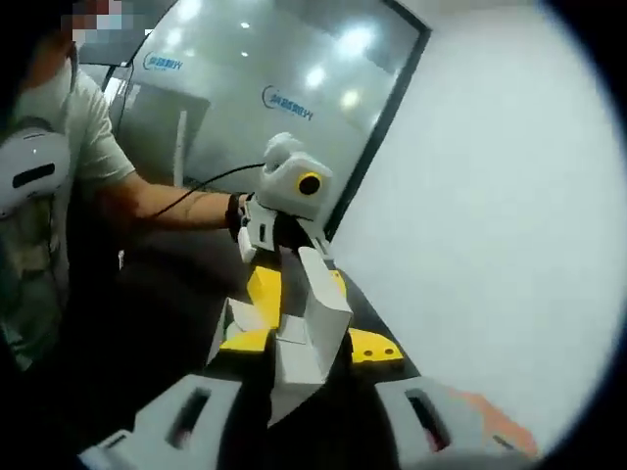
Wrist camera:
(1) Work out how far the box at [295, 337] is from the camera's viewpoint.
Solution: about 12.5 cm
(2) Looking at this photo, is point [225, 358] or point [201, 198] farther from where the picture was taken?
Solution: point [201, 198]
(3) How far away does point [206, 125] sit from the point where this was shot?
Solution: about 70.2 cm
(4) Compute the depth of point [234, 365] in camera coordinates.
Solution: about 6.8 cm
